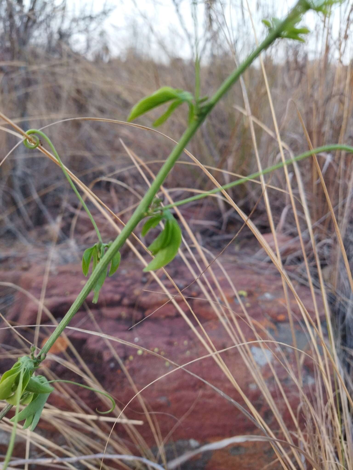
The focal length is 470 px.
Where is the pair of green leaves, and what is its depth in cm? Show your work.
Location: (161, 100)
Edges: (131, 110), (193, 98)
Span in pixels = √((193 − 131)² + (110 − 98)²) = 63 px
Actual span ≈ 2.4 cm
Depth = focal length × actual span ÷ span in pixels = 470 × 2.4 ÷ 63 = 17.9 cm
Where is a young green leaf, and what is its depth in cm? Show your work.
Location: (165, 245)
Edges: (154, 270), (176, 220)
Span in pixels = √((176 − 154)² + (270 − 220)²) = 55 px
Actual span ≈ 2.3 cm
Depth = focal length × actual span ÷ span in pixels = 470 × 2.3 ÷ 55 = 19.7 cm
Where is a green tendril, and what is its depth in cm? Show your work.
Location: (62, 167)
Edges: (30, 129), (101, 241)
Span in pixels = √((101 − 30)² + (241 − 129)²) = 133 px
Actual span ≈ 6.7 cm
Depth = focal length × actual span ÷ span in pixels = 470 × 6.7 ÷ 133 = 23.7 cm
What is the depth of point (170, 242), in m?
0.202
